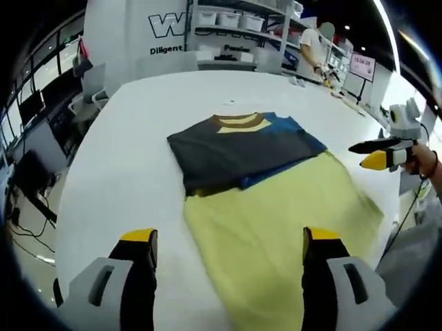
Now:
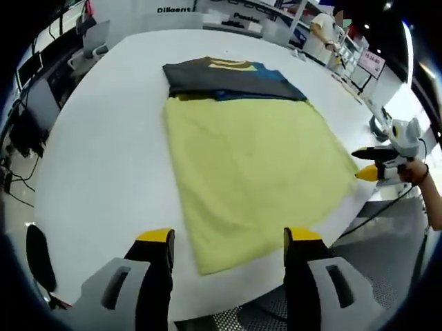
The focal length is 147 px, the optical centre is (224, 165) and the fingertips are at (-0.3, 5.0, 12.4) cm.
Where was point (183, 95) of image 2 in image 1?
[202, 190]
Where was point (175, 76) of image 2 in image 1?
[185, 156]
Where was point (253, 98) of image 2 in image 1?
[277, 173]
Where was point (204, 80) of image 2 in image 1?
[221, 161]
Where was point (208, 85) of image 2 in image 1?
[229, 172]
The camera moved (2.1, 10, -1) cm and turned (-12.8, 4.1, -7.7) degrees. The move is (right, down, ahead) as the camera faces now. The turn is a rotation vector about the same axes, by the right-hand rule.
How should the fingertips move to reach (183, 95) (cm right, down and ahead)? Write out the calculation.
Match in image 1: (202, 190)
Lens distortion: too large to triangulate
Depth by eye ≈ 21.5 cm
Right of the camera ≈ -6.8 cm
Down from the camera ≈ -11.5 cm
From the fingertips = (right, down, depth) - fingertips = (-6.8, -11.5, 21.5) - (-0.3, 5.0, 12.4) = (-6.5, -16.5, 9.1) cm
Would closing now pinch that exact spot? no
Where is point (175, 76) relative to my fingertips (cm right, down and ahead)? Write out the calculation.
Match in image 1: (185, 156)
Lens distortion: too large to triangulate
Depth by eye ≈ 23.7 cm
Right of the camera ≈ -9.7 cm
Down from the camera ≈ -17.5 cm
From the fingertips = (right, down, depth) - fingertips = (-9.7, -17.5, 23.7) - (-0.3, 5.0, 12.4) = (-9.4, -22.5, 11.3) cm
Would closing now pinch that exact spot? no
